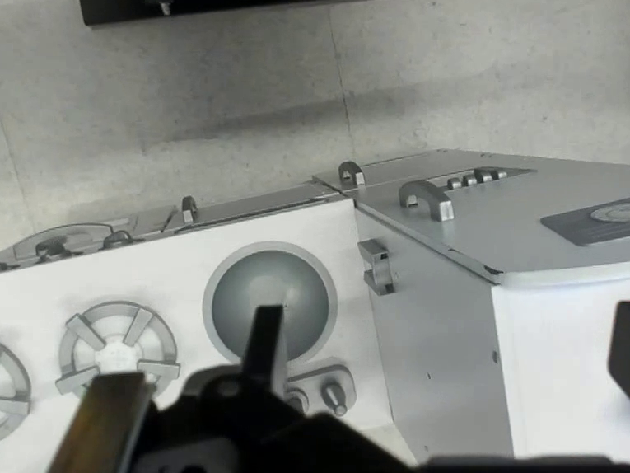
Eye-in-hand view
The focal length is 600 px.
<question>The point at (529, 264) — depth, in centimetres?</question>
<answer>36.8 cm.</answer>
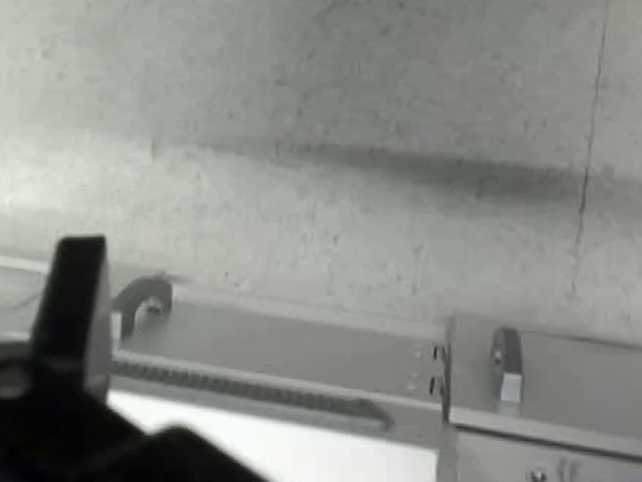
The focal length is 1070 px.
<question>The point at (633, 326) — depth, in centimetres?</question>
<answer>97.4 cm.</answer>
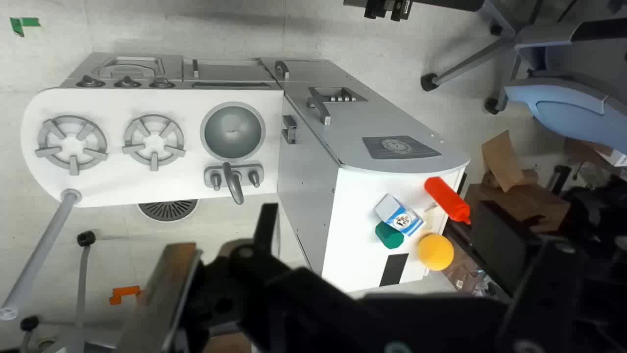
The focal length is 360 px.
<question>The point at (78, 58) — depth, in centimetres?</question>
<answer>109.9 cm.</answer>
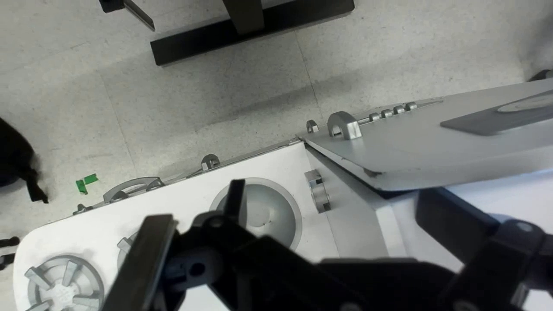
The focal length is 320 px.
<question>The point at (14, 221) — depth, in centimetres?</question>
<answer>101.8 cm.</answer>
